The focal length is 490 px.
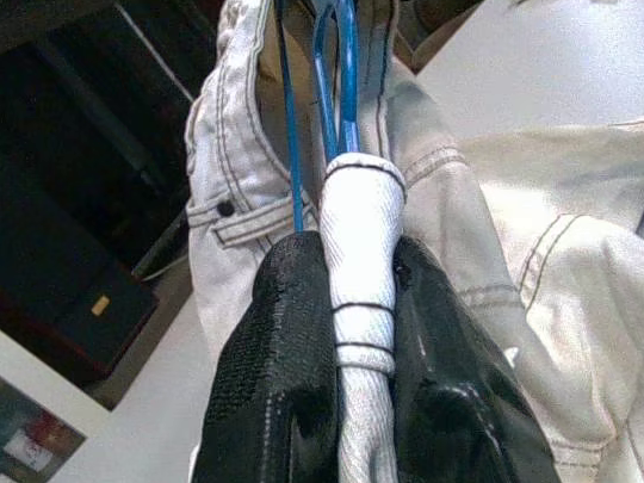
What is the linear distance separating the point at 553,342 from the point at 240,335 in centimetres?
18.1

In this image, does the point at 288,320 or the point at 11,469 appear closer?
the point at 288,320

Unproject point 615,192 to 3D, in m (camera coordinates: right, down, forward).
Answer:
(0.163, -0.027, 0.272)

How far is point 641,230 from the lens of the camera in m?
0.252

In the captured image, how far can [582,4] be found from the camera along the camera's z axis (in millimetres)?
545

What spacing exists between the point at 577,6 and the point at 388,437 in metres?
0.637

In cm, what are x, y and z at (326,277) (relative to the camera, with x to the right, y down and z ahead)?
(0.1, 0.5, 7.3)

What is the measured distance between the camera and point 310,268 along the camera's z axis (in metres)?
0.073

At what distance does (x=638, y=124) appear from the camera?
295 mm

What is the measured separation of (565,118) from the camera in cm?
38.8

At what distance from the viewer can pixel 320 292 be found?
69mm

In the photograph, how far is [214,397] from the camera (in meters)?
0.062

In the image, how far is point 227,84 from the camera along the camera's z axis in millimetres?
180

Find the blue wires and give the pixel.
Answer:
(333, 74)

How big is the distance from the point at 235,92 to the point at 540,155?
235 millimetres

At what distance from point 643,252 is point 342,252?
0.607 feet

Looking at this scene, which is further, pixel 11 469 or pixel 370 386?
pixel 11 469

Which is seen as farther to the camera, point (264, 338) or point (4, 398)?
point (4, 398)
